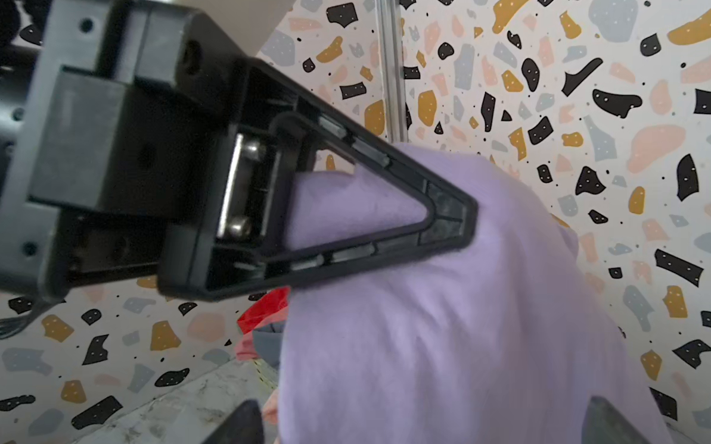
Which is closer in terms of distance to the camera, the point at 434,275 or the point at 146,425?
the point at 434,275

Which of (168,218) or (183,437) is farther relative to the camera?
(183,437)

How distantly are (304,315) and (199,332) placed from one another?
2.256 ft

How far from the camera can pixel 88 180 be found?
0.096 metres

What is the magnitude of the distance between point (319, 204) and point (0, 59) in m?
0.098

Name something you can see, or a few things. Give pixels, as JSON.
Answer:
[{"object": "hanging lilac cloth", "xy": [449, 362]}]

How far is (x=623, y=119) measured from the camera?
0.428 m

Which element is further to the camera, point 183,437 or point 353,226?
point 183,437

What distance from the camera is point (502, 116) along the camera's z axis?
58.2 centimetres

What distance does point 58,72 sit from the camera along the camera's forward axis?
96 mm

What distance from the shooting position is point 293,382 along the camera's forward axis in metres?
0.113

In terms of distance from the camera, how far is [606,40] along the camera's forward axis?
0.417 metres

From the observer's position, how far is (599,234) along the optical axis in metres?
0.501

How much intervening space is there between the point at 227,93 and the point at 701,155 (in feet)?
1.570

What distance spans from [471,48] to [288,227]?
0.566 m

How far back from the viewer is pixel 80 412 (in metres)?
0.693

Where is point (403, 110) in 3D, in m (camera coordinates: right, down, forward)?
(0.098, -0.209, 0.781)

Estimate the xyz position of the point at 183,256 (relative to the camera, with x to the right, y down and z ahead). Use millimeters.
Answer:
(-44, 8, 118)
